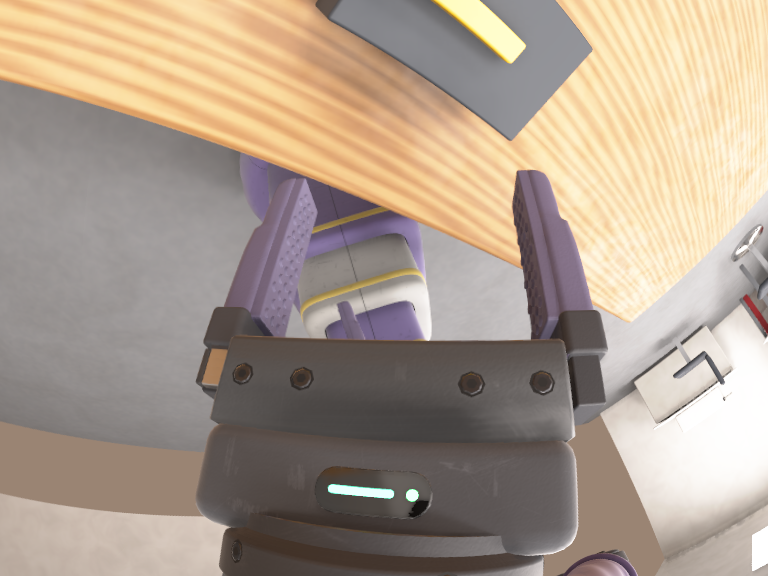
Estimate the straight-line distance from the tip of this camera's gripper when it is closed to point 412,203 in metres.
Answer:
0.17

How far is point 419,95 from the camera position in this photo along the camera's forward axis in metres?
0.23

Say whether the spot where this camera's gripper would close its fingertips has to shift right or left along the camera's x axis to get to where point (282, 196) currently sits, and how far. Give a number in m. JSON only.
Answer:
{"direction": "left", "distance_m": 0.042}

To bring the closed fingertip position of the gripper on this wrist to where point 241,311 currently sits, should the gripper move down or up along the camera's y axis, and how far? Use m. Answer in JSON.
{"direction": "down", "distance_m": 0.039}

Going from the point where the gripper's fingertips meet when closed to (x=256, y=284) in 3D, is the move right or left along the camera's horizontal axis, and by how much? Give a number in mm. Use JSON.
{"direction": "left", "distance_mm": 43}

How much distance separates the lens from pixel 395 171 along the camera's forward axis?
0.27m

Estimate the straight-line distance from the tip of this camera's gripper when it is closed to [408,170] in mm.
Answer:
154

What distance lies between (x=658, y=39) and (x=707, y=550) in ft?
23.19

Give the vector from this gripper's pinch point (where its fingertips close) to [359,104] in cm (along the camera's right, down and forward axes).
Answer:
(-2.4, -8.1, 9.5)

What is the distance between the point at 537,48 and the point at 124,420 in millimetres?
2548

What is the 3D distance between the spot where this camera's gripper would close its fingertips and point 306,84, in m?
0.13

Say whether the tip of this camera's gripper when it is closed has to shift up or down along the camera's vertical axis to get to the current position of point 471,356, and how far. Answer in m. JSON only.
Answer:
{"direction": "down", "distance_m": 0.045}

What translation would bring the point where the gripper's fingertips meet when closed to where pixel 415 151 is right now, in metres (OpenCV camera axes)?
(0.013, -0.063, 0.133)

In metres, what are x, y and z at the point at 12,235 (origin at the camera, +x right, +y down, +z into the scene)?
(-1.219, -0.172, 0.837)

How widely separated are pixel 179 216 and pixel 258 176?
40.5 centimetres

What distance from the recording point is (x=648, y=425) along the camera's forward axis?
17.674 feet

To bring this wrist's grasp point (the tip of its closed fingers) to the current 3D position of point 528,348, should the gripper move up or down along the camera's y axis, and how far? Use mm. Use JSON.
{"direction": "down", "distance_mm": 44}

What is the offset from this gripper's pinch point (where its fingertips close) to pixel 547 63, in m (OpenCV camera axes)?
(0.081, -0.090, 0.047)

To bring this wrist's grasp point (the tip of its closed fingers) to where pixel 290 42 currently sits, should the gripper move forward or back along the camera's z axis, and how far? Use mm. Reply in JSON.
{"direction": "forward", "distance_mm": 53}

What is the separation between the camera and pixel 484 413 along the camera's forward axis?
0.06m
